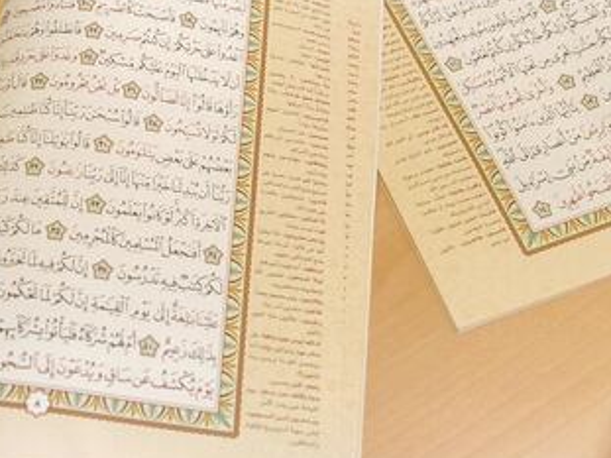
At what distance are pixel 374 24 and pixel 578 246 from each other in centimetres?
20

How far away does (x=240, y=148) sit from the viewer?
60cm

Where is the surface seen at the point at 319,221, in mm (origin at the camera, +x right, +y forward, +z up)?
(7, 603, 5)

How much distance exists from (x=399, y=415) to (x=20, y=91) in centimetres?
29

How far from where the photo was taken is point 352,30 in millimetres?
673

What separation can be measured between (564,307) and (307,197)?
16cm

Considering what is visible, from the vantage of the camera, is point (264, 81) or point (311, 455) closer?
point (311, 455)

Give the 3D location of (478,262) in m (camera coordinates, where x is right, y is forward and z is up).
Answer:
(0.10, 0.61, -0.02)

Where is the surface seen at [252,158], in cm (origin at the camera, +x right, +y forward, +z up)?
(-3, 60, 4)

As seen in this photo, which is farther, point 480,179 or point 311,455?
point 480,179

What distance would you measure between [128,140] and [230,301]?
113 mm

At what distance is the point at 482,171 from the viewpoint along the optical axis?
0.63m

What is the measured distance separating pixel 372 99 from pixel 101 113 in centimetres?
18

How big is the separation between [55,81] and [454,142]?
25 cm

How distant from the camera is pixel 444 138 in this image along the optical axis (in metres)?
0.64

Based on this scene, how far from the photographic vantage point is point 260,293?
0.57m

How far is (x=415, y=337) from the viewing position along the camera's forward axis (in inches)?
23.2

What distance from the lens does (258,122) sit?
615 mm

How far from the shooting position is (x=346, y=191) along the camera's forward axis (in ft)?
2.02

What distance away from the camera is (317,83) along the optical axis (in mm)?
645
